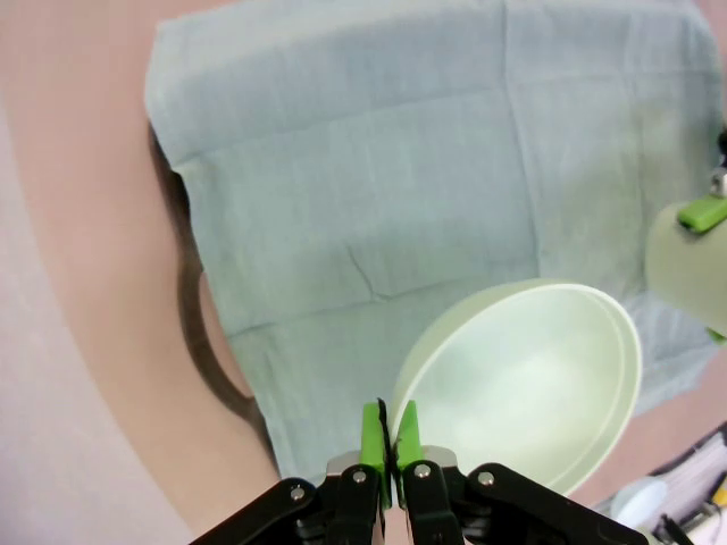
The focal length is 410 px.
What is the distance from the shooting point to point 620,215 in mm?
250

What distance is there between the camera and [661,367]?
28.6 centimetres

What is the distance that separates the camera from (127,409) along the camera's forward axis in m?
0.240

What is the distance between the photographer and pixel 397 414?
4.86 inches

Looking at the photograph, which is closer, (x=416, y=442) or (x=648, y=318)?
(x=416, y=442)

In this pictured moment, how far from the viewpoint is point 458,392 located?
0.534ft

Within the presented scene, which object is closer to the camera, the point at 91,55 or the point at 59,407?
the point at 91,55

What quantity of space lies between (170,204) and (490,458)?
0.211 meters

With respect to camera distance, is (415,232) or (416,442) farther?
(415,232)

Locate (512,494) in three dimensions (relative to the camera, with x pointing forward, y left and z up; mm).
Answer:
(84, -37, -51)

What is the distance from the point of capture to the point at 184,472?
0.260m

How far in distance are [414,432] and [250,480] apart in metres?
0.206

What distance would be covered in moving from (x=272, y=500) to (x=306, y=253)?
159 millimetres

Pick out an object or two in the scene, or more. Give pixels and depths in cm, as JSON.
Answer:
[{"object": "mat", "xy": [375, 170], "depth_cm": 22.3}]

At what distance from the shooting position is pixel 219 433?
25.6 centimetres

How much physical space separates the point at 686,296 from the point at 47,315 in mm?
416

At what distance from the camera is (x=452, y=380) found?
160 millimetres

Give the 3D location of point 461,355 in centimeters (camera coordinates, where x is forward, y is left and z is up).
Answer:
(15.6, -4.1, -2.9)
